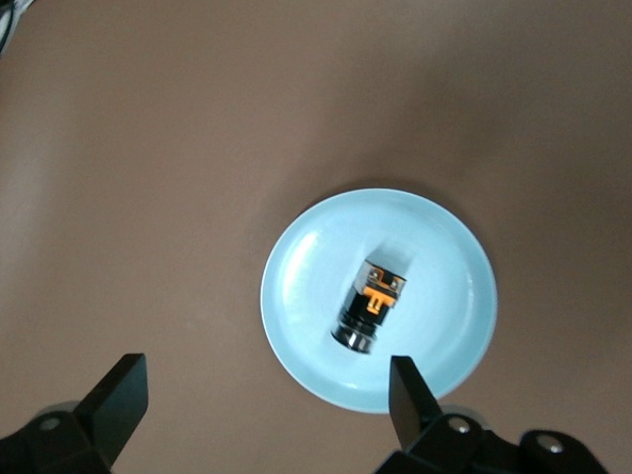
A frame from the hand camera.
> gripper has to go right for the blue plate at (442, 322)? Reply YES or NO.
YES.
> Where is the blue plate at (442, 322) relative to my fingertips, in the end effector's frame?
Right by 5.1 inches, down by 1.3 inches, forward by 6.6 inches.
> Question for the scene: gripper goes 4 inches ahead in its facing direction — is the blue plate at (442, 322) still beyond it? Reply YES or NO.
YES.
